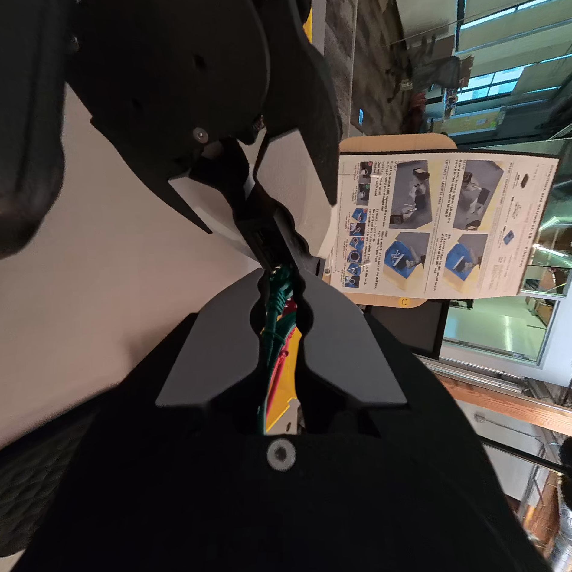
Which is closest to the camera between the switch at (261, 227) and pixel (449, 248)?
the switch at (261, 227)
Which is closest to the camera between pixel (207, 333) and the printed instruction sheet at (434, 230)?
pixel (207, 333)
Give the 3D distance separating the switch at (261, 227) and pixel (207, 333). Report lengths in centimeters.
6.5cm
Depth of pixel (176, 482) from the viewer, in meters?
0.046m
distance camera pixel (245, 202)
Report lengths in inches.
5.4in
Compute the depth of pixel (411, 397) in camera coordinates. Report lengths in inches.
2.6in
